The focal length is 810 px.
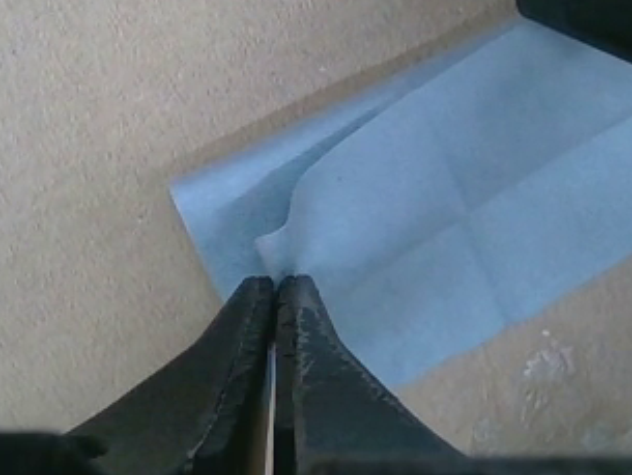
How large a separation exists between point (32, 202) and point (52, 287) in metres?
0.02

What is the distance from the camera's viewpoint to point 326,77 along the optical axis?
0.16 m

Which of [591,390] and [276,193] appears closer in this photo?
[276,193]

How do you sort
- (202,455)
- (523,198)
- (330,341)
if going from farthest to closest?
(523,198) → (330,341) → (202,455)

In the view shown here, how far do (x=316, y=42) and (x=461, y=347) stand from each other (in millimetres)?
74

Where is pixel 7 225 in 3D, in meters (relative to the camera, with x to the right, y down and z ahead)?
(-0.059, -0.002, 0.155)

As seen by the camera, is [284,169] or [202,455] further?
[284,169]

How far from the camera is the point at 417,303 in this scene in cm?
17.4

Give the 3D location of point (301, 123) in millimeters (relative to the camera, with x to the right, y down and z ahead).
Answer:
(-3, -23, 162)

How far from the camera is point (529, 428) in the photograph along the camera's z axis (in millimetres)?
190

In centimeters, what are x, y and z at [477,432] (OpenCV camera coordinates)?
(3.7, 4.4, 18.8)

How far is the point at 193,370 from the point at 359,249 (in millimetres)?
70

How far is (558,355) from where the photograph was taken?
18.8 centimetres

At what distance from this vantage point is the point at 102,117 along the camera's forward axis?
153 millimetres

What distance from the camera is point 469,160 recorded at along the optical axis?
16.7cm

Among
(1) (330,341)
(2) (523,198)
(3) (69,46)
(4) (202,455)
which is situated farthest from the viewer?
(2) (523,198)

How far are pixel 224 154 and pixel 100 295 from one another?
0.04 m

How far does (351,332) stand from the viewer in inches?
6.73

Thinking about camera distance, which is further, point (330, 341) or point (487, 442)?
point (487, 442)

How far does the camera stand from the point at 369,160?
161mm

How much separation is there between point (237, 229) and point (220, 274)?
0.033ft

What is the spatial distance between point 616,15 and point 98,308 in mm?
110

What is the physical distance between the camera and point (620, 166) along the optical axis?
7.05 inches
